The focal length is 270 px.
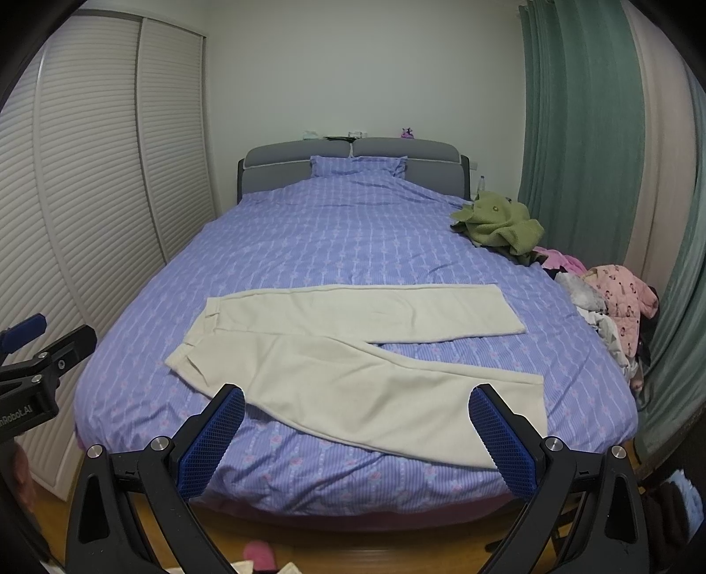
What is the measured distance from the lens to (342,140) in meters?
1.914

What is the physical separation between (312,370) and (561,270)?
115.4 cm

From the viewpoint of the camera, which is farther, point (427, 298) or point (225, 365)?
point (427, 298)

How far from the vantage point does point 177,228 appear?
1.766 meters

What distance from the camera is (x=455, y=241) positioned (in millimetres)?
1130

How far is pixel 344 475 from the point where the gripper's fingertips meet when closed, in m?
0.390

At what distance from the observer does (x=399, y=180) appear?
169.2cm

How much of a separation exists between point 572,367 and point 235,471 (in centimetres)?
83.9

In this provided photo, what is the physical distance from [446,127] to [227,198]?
2148 millimetres

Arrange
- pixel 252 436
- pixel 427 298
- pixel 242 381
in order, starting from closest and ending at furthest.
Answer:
pixel 252 436 → pixel 242 381 → pixel 427 298

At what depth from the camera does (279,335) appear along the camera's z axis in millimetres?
643

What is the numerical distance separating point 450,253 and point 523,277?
1.015ft

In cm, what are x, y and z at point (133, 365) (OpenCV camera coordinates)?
(-63.4, 17.3, 56.3)

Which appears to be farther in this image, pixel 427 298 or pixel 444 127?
pixel 444 127

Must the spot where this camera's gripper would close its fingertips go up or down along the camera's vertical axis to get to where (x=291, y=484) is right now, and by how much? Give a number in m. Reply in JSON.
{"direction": "down", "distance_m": 0.289}

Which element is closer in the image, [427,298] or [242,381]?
[242,381]

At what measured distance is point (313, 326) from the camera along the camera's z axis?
26.98 inches

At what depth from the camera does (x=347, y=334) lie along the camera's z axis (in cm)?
66.5

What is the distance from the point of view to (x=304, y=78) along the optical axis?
5.581 feet

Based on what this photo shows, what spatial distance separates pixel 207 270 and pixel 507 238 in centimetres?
120.4

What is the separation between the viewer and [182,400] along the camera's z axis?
1.645ft

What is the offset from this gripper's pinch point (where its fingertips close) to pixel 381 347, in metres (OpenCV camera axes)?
(0.059, 0.066, 0.511)

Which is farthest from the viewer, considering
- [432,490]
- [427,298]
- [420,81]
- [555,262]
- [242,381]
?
[420,81]

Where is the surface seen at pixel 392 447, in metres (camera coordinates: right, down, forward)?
(0.065, 0.257, 0.440)

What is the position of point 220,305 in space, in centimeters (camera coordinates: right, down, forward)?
(-41.5, 0.3, 75.5)

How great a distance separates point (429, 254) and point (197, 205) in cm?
211.2

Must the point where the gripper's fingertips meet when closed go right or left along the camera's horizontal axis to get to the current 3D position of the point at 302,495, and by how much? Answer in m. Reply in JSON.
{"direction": "left", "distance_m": 0.100}
